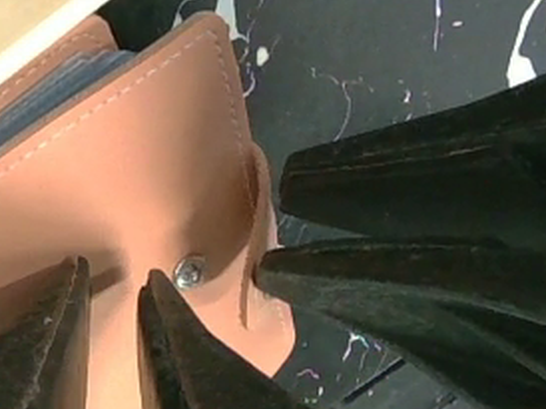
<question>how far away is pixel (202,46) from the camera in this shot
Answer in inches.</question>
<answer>That's 5.6 in.</answer>
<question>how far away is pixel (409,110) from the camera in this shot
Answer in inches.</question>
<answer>That's 9.4 in.</answer>
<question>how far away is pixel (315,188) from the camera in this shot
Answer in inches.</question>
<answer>That's 6.3 in.</answer>
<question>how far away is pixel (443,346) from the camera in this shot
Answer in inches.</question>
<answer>That's 5.5 in.</answer>
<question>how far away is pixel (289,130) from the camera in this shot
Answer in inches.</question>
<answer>That's 7.9 in.</answer>
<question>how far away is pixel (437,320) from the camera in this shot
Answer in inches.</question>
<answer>That's 5.2 in.</answer>
